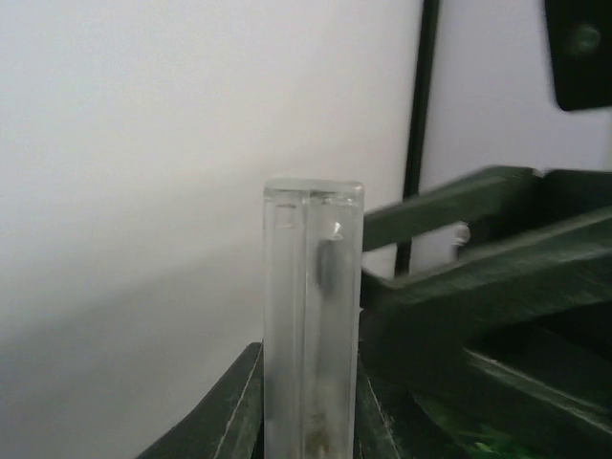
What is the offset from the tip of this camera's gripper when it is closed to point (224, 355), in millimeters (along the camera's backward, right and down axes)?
(-449, -121, 146)

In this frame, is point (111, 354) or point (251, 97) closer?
point (111, 354)

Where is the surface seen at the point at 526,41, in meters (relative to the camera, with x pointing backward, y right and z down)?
(-0.673, 0.398, -0.345)

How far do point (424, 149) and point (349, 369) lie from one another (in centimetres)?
86.2

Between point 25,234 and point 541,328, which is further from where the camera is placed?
point 25,234

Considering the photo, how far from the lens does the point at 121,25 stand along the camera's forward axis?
0.322 meters

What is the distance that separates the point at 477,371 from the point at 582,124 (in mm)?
783

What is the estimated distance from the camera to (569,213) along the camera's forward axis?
11.4 centimetres

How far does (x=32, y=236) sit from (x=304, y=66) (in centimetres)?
38.2

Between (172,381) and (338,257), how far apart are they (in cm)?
48.5

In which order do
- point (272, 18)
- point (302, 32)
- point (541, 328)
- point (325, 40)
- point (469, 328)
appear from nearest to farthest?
point (469, 328) → point (541, 328) → point (272, 18) → point (302, 32) → point (325, 40)

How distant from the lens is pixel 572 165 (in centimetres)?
69.0

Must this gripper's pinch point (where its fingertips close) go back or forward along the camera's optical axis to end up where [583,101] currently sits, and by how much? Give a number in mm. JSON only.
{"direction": "forward", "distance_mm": 22}

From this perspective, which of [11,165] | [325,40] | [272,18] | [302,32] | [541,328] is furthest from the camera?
[325,40]

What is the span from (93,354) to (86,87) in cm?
26.1

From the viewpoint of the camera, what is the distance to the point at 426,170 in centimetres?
87.5

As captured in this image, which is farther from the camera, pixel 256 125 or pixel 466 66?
pixel 466 66

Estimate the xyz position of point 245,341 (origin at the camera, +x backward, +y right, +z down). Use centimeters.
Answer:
(-57.4, -9.5, 16.8)

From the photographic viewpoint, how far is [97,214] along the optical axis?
1.150 feet

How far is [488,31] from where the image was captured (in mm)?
704

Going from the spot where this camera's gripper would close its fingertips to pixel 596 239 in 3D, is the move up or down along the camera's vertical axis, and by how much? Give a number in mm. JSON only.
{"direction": "up", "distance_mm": 32}

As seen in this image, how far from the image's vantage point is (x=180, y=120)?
39.1cm

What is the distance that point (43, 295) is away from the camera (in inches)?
13.08

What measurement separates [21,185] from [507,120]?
78.4cm

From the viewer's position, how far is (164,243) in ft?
1.367

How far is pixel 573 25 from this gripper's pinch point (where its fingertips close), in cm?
12.3

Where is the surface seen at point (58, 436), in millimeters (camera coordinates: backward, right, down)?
(-379, -254, 209)
